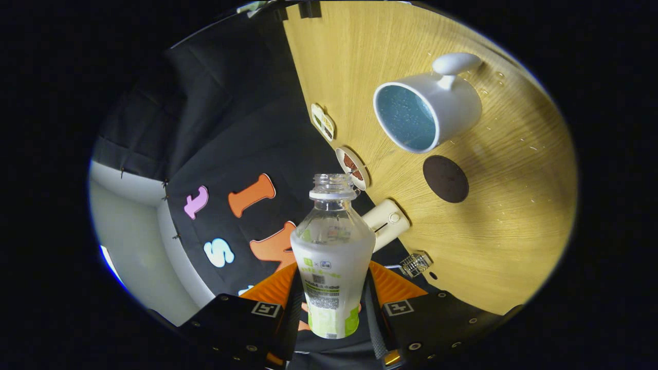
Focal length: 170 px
Tell me whether the spot at pixel (284,88) is closer to the camera than the spot at pixel (225,102). True or false?
False
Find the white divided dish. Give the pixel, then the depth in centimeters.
I don't see the white divided dish anywhere in the frame.
What depth does the camera see the dark round coaster at?
About 22.2 centimeters
Judging by depth only, is the spot at pixel (208,190) nearer to the viewer than the white mug? True or false?
False
